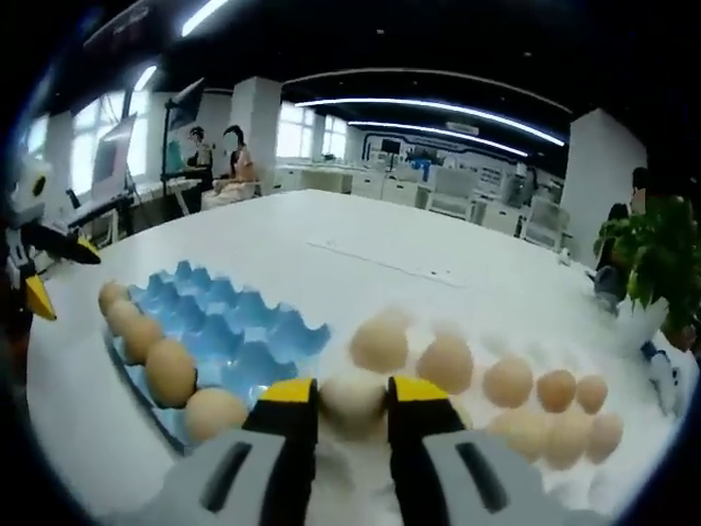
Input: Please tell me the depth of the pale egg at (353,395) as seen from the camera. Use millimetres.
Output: Roughly 100 mm.
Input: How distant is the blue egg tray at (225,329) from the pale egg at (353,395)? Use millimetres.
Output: Close to 124 mm.
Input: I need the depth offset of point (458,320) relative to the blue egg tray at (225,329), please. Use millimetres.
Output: It's 89 mm deeper.
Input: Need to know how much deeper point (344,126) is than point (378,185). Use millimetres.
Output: Point (344,126) sits 3056 mm further back.
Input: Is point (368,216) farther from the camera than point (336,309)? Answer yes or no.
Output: Yes.
